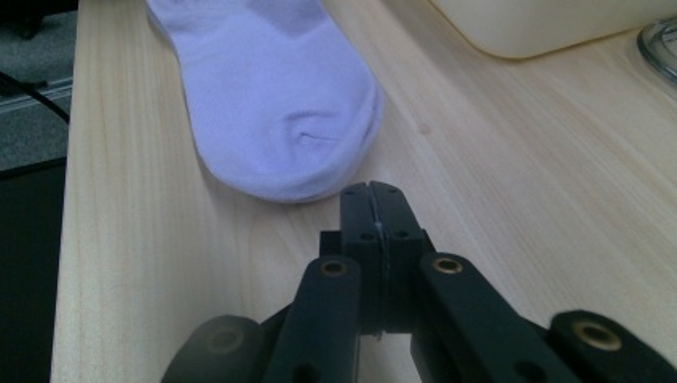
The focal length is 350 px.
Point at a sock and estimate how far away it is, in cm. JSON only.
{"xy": [283, 90], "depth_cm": 15.7}
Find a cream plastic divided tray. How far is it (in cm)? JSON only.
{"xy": [516, 27], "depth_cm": 16.2}
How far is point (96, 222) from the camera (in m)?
0.13
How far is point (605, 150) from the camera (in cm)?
14.8
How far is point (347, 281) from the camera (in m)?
0.06
